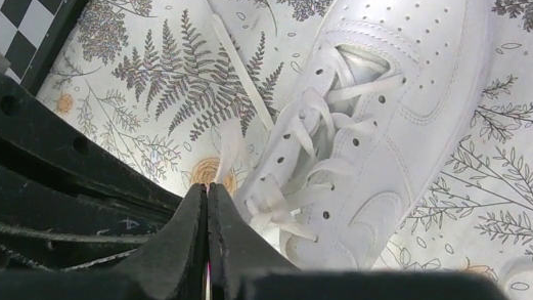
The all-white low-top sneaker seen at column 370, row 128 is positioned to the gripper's right.
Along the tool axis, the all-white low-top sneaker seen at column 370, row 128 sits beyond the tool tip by 2.3 inches.
